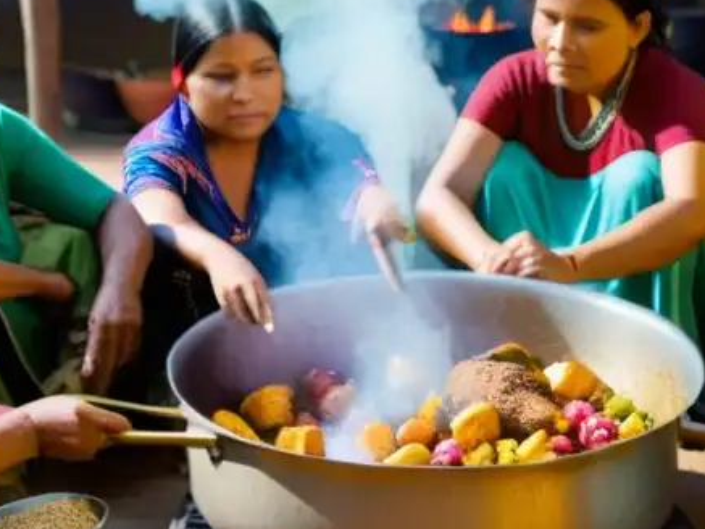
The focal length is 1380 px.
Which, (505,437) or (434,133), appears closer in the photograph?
(505,437)

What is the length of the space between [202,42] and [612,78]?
1.15 metres

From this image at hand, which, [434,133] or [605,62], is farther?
[434,133]

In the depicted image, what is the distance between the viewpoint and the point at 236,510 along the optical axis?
109 inches

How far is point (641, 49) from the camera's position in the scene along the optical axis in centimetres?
388

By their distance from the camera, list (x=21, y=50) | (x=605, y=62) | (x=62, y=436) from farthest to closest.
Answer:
(x=21, y=50) → (x=605, y=62) → (x=62, y=436)

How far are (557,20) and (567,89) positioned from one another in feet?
0.97

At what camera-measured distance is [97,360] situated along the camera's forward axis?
3400 millimetres

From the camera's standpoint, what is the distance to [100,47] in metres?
10.4

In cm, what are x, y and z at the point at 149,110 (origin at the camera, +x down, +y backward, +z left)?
(-93, -835, 122)

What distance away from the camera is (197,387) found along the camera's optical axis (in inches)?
123

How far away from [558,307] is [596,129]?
0.77 m

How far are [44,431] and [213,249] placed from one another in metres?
0.92

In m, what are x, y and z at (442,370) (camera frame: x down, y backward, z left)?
(0.26, -3.41, -0.22)

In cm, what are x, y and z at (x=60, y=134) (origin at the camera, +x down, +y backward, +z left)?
(-77, -820, 171)

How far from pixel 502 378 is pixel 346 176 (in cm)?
100

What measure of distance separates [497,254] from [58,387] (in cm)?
114

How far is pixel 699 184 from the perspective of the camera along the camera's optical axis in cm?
366

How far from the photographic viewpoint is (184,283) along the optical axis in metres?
3.68

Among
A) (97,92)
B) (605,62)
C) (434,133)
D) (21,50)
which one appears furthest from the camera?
(21,50)

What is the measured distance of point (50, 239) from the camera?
3622 mm

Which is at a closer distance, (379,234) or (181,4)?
(379,234)

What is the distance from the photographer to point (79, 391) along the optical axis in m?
3.44
